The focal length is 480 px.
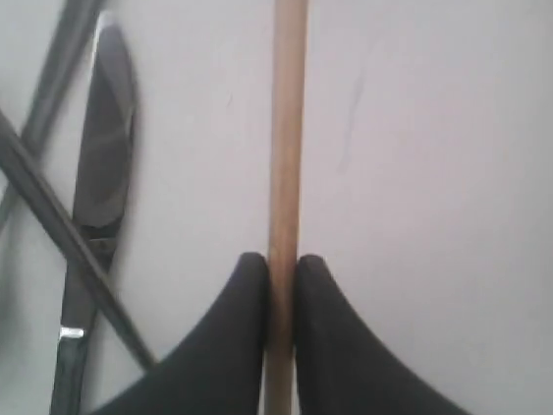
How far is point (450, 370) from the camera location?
0.21 metres

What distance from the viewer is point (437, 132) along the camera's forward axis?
0.19 meters

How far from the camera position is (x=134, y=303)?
0.591ft

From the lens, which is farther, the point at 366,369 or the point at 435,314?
the point at 435,314

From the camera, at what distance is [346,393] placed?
0.07m

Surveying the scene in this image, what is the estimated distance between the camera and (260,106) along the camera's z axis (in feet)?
0.58

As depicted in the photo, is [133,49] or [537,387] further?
[537,387]

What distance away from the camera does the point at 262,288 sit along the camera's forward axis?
0.358ft

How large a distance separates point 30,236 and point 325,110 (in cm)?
11.3

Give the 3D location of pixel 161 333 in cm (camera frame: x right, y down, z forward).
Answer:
(-4.3, 4.7, 18.3)

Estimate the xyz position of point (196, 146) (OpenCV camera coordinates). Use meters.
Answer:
(-0.029, -0.022, 0.175)

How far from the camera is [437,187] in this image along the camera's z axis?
0.636ft

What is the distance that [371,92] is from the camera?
0.18 metres

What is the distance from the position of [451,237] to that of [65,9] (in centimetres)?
16.7

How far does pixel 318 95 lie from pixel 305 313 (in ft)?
0.34

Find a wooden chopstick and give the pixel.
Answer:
(289, 121)

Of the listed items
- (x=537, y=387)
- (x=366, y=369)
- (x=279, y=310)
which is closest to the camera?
(x=366, y=369)

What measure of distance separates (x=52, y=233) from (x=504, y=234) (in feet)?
0.57
